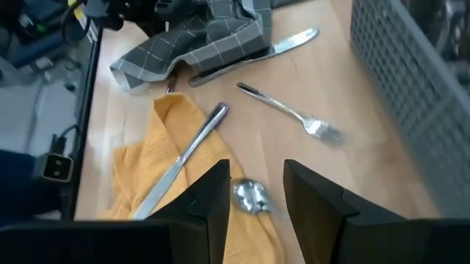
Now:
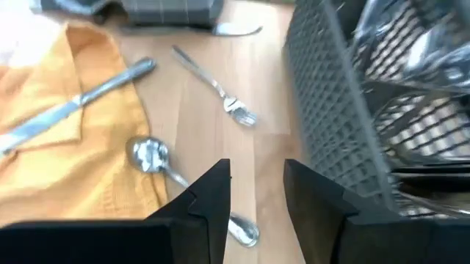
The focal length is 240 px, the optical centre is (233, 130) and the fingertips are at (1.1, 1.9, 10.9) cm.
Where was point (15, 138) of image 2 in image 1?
[147, 207]
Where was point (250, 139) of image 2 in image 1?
[343, 158]
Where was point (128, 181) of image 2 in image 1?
[239, 225]
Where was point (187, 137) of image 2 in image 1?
[277, 170]
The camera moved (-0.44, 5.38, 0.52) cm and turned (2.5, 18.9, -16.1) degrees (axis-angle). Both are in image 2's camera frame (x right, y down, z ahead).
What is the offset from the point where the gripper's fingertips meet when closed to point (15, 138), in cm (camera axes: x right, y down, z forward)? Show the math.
Same point in image 1: (147, 207)
Lens distortion: small
Without the rotation = (147, 207) rotated by (-2.5, -18.9, 16.1) degrees = (14, 191)
Parallax in y = 191 - 138 = 53 px
Pixels from centre = 191 - 130 = 61 px
Depth = (focal length * move down - pixels from centre * move ahead) / parallax = (240 * 5.38 - 61 * 0.52) / 53 = (1291.2 - 31.72) / 53 = 1259.48 / 53 = 23.8 cm
Right of the camera: about -22.0 cm
Down from the camera: about 0.9 cm
From the fingertips = (right, down, depth) - fingertips = (-22.0, 0.9, 23.8) - (1.1, 1.9, 10.9) = (-23.1, -1.0, 12.9) cm
Between the fingers? no
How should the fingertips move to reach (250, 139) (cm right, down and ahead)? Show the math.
Same point in image 1: (343, 158)
Lens distortion: small
Without the rotation = (343, 158) rotated by (-2.5, -18.9, 16.1) degrees = (246, 183)
Parallax in y = 183 - 139 = 44 px
Pixels from centre = 183 - 130 = 53 px
Depth = (focal length * move down - pixels from centre * move ahead) / parallax = (240 * 5.38 - 53 * 0.52) / 44 = (1291.2 - 27.56) / 44 = 1263.64 / 44 = 28.7 cm
Right of the camera = (x - centre x) * depth / focal length = (250 - 233) * 28.7 / 240 = 2.0 cm
Down from the camera = (y - centre y) * depth / focal length = (139 - 130) * 28.7 / 240 = 1.1 cm
From the fingertips = (right, down, depth) - fingertips = (2.0, 1.1, 28.7) - (1.1, 1.9, 10.9) = (0.9, -0.8, 17.8) cm
Between the fingers? no
